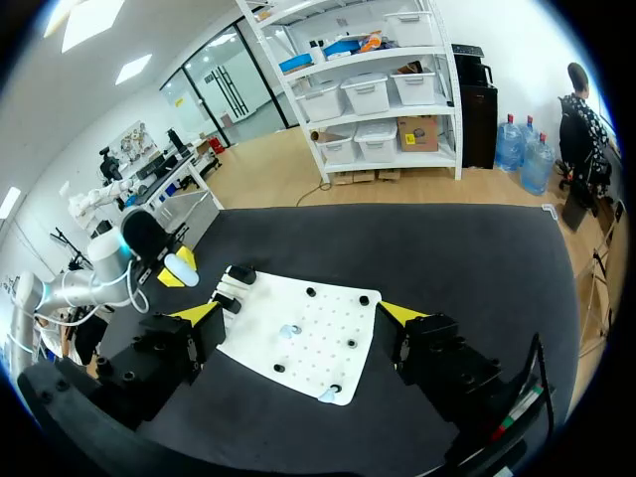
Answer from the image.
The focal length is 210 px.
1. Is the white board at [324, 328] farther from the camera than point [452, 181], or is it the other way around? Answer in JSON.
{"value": "point [452, 181]"}
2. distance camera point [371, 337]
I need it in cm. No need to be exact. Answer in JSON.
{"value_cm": 23}
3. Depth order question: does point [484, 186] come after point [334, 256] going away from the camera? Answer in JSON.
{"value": true}
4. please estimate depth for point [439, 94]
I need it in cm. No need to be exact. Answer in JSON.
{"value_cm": 114}
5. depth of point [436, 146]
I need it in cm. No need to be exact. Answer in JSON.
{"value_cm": 132}
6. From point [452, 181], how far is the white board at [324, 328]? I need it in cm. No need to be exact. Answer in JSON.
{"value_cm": 161}
